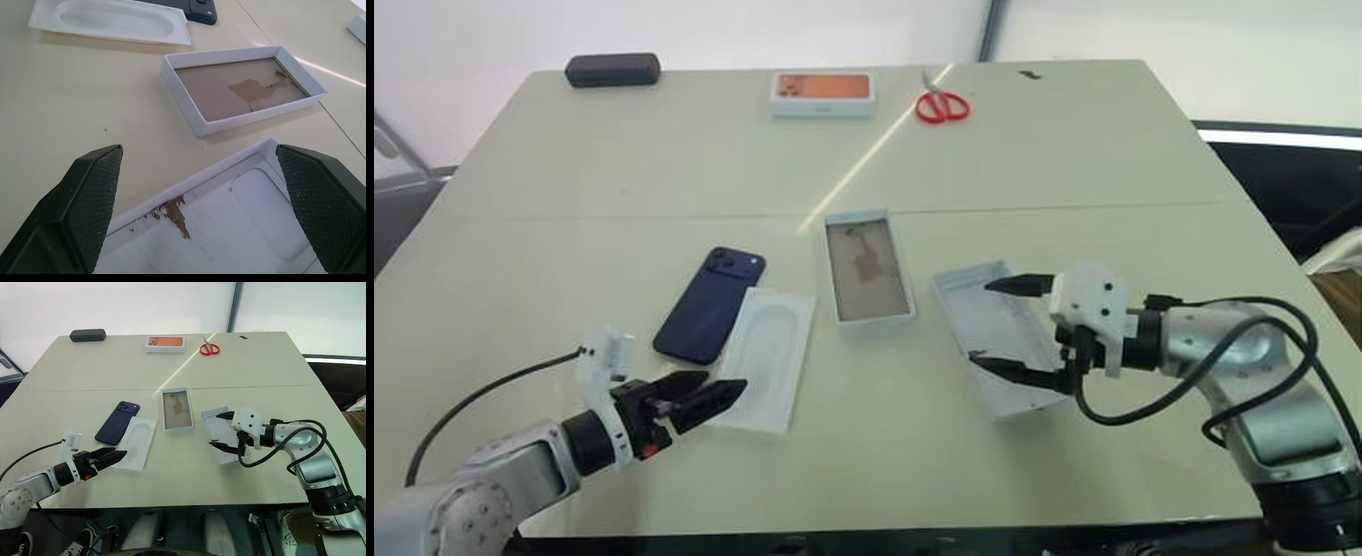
- Say which is more distant from the camera: the white box near (240, 88) or the lid near (229, 227).
- The white box
- what is distance of the point at (50, 25) to the camera
- 233 mm
- How far off is the lid near (229, 227) from the white box near (240, 88)?
- 168 mm
- How far back from the lens is the point at (201, 16)?
- 324 mm
